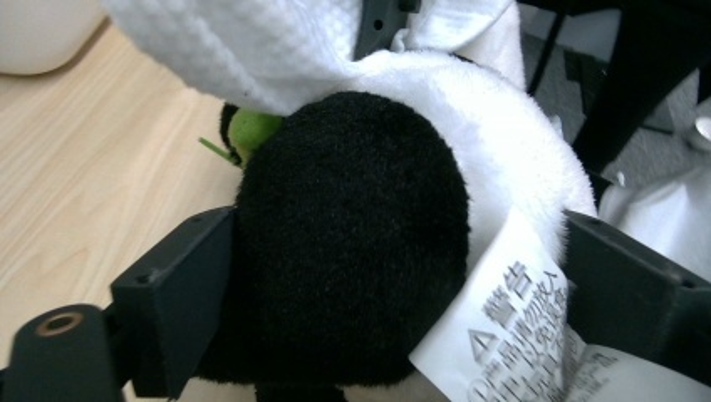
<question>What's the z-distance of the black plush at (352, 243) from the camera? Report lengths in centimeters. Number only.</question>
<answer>7.8</answer>
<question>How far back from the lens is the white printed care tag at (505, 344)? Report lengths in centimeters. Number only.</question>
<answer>7.2</answer>
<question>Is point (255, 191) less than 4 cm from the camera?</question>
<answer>no</answer>
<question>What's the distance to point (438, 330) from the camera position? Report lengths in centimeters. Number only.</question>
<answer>7.1</answer>
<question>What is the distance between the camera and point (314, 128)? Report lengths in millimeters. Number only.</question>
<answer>108</answer>
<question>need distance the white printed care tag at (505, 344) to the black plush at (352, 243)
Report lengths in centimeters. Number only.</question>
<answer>3.7</answer>
